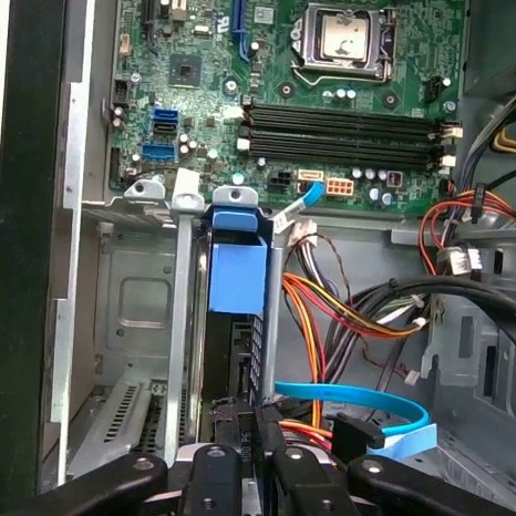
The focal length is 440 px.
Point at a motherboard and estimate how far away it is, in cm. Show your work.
Position in the image: (272, 89)
Edges: (112, 88), (457, 101)
Span in pixels = √((457 - 112)² + (101 - 88)²) = 345 px
Actual span ≈ 24.9 cm
Distance = focal length · actual span / span in pixels = 440 · 24.9 / 345 = 31.8 cm
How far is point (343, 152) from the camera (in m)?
0.309
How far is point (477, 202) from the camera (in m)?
0.277
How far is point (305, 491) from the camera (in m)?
0.093
